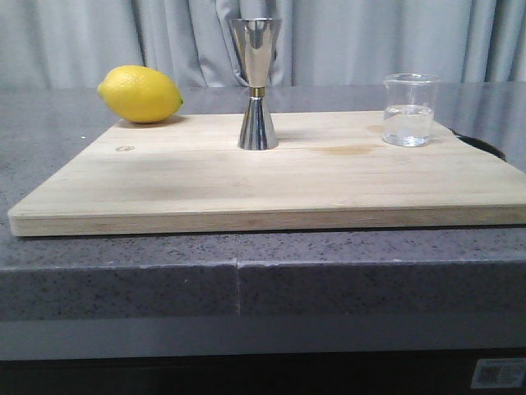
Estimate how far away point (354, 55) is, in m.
0.80
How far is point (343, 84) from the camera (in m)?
0.85
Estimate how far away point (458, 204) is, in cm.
27.1
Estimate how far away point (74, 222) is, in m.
0.27
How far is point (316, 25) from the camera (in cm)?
82.5
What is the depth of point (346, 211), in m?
0.27
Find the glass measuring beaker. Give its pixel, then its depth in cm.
(406, 123), 37.3 cm
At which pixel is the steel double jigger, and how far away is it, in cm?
(257, 36), 34.8 cm
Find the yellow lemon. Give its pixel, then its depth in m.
(138, 94), 0.437 m
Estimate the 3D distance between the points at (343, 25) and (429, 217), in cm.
65.0
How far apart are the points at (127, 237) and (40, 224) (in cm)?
5.6
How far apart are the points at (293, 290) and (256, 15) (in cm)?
63.8
